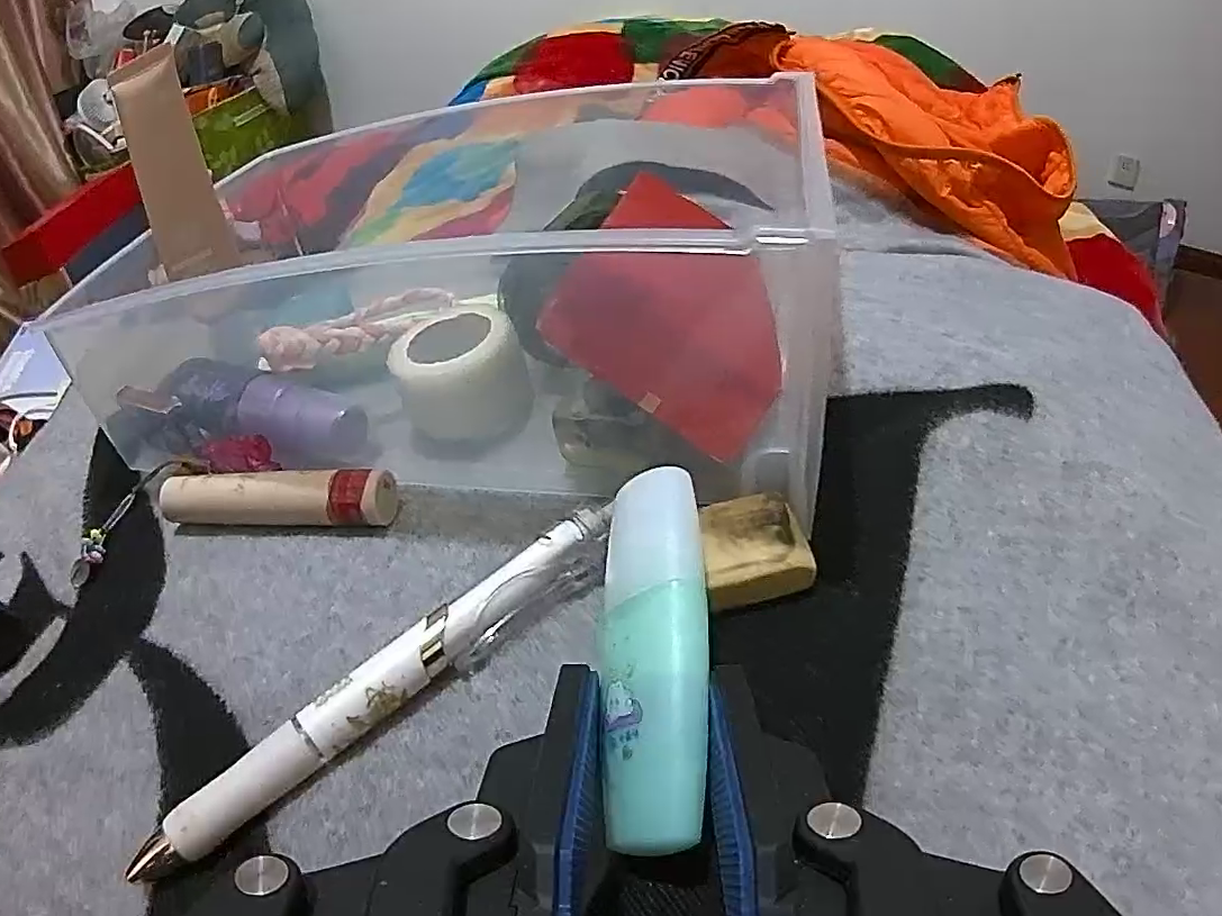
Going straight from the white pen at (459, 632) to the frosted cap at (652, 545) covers 5 centimetres.
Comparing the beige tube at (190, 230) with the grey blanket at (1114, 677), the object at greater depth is the beige tube.
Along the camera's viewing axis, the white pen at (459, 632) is 14 centimetres out.
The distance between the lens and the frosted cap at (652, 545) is 13 centimetres.
